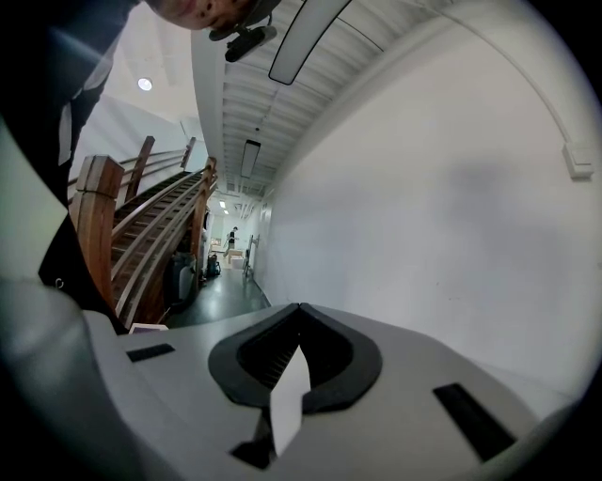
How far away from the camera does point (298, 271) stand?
129.2cm

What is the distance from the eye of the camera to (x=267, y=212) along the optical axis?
9.178ft

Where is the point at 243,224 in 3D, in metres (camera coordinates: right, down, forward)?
(-1.663, -0.377, 3.767)

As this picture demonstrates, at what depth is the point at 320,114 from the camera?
1291 millimetres

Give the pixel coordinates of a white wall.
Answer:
[451,189]

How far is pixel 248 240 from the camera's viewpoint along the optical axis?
3798 millimetres

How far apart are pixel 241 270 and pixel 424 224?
408.6 centimetres

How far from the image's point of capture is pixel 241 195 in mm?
3590

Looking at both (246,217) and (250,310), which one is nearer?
(250,310)

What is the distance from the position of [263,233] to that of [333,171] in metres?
2.185

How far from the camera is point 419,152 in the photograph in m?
0.430

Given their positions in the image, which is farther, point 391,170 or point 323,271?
point 323,271

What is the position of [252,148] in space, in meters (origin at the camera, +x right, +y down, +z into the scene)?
(-0.663, -1.168, 1.636)

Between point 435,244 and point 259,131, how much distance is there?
2.239 meters

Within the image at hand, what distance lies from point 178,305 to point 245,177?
7.775 feet

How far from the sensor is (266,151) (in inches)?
84.97

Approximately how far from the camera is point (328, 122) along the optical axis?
3.640 feet

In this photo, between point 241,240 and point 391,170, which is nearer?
point 391,170
